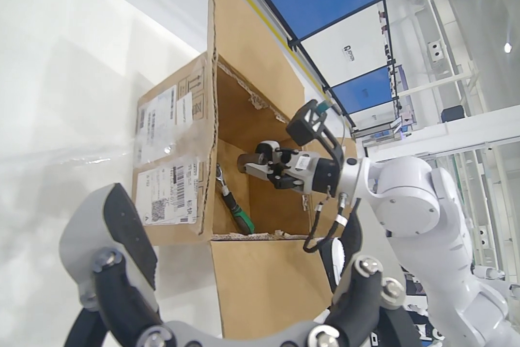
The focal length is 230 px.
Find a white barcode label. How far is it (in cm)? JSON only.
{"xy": [166, 192], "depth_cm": 29.1}
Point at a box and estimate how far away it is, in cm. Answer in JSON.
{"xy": [237, 96], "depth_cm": 36.9}
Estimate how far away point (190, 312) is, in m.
0.392
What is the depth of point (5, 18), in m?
0.242
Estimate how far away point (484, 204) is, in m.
5.072
